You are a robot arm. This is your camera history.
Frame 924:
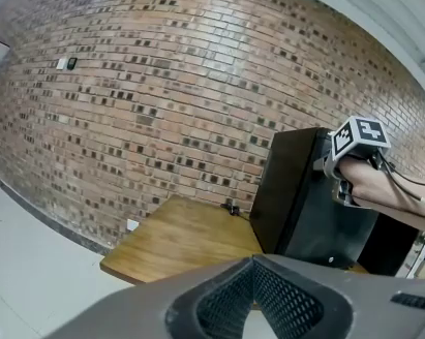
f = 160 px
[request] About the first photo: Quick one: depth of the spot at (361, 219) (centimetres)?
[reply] 38.3
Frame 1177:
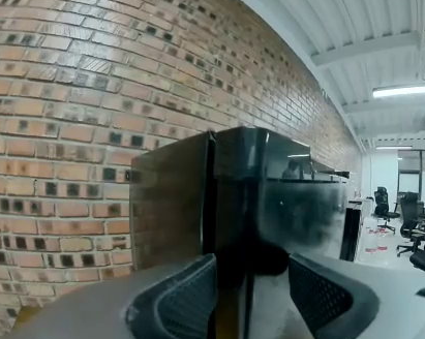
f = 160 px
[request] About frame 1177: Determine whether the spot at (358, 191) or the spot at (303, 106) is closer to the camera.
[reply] spot at (303, 106)
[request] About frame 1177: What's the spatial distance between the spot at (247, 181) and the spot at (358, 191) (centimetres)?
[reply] 548.8
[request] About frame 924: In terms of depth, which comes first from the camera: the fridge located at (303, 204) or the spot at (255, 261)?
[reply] spot at (255, 261)
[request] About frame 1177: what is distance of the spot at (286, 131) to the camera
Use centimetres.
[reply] 109.7
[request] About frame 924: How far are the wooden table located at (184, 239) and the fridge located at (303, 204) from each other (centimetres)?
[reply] 42.6
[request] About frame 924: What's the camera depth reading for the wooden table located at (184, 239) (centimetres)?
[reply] 55.0
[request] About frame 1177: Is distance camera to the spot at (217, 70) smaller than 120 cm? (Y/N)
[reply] Y
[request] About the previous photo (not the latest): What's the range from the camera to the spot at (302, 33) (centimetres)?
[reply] 76.7
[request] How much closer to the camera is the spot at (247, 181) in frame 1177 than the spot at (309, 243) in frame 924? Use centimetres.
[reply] 31.7
